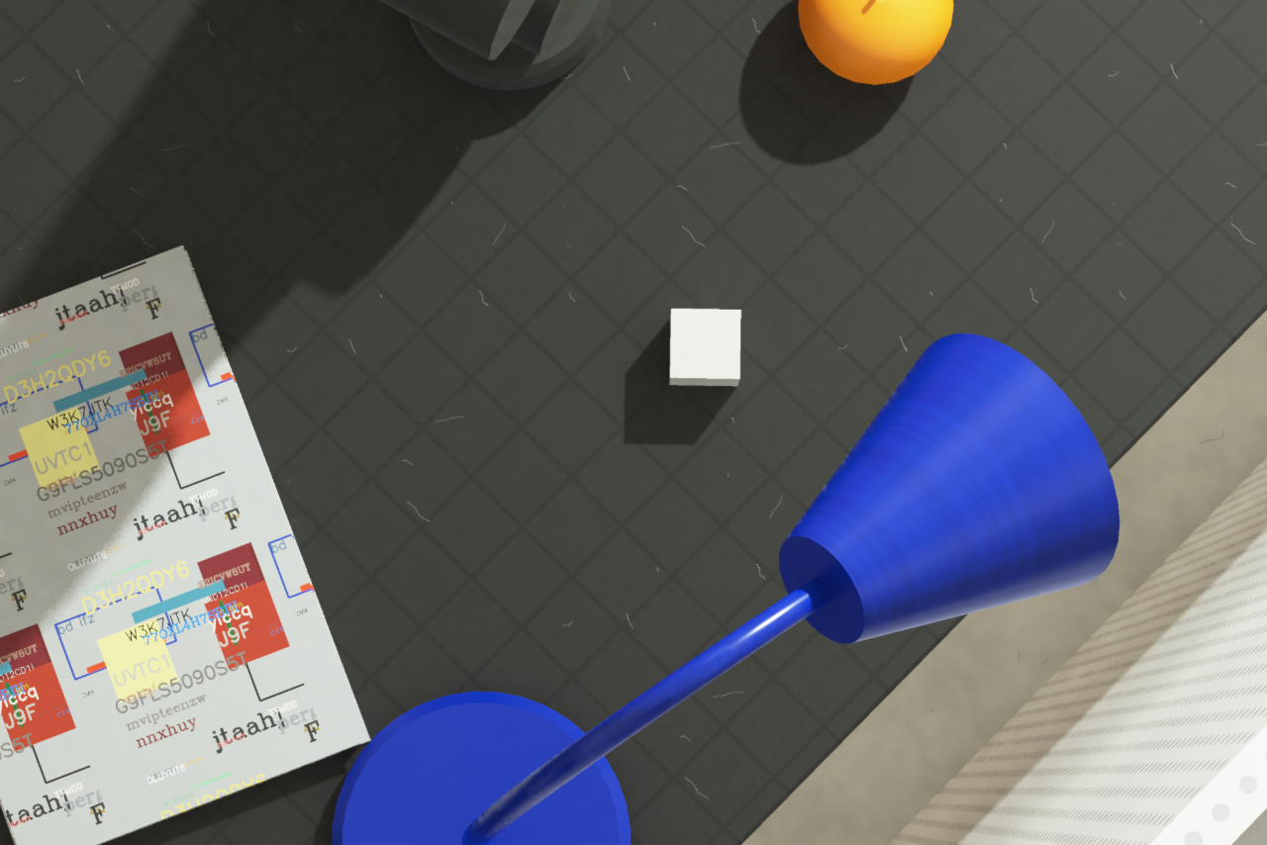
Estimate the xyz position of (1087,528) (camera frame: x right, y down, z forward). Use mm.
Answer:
(149, 35, 1230)

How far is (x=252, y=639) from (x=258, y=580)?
26 millimetres

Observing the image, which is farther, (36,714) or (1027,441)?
(36,714)

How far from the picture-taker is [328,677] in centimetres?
164.6

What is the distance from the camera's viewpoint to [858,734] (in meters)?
2.42

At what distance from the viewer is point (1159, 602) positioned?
2.18 metres

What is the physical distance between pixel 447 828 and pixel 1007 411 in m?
0.49

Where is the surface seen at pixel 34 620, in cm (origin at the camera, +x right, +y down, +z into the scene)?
(-26.3, 8.7, 164.9)

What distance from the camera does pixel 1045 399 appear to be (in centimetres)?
122.3

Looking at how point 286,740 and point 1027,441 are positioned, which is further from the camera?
point 286,740

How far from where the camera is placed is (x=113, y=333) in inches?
65.39

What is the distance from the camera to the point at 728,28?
168.9 centimetres

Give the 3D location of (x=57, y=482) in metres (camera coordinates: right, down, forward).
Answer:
(-0.253, 0.026, 1.655)

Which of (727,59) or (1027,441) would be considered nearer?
(1027,441)

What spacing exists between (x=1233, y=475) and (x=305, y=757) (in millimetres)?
963

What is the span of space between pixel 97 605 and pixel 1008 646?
0.91m

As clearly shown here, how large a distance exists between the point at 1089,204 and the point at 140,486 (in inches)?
17.34

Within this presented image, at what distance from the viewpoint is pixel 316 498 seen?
1.67 m

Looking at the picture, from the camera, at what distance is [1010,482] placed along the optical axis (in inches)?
47.86

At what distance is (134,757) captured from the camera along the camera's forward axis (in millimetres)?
1643

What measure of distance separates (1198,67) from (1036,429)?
509 millimetres
